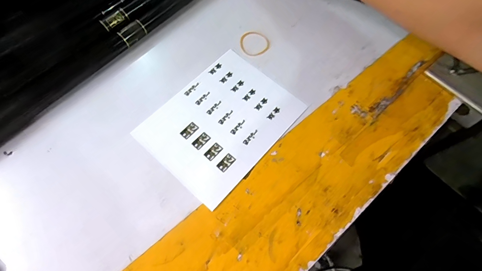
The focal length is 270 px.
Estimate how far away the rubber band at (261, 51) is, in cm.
36.6
